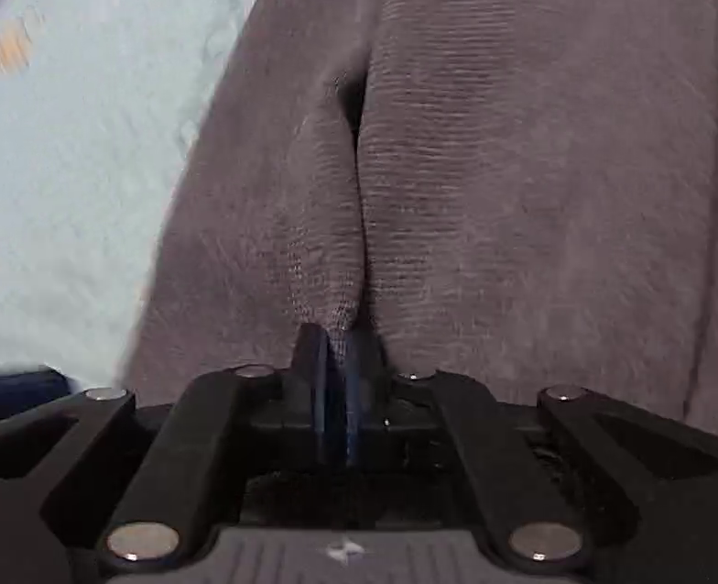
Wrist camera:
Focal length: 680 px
which is nearer, the grey garment at (539,96) or the surface at (573,442) surface at (573,442)
What distance is there between the surface at (569,368) and the grey garment at (539,96) (mm)? Leave out the unit. 62
How far off is the surface at (388,58) from whoever took this picture (mm)? Leave out the unit. 166
Going by depth from the camera, is the surface at (536,356) the nearer one relative to the surface at (284,3)? yes
What's the z-distance of the surface at (569,368) from the camera (mm)? Leave out the unit. 112
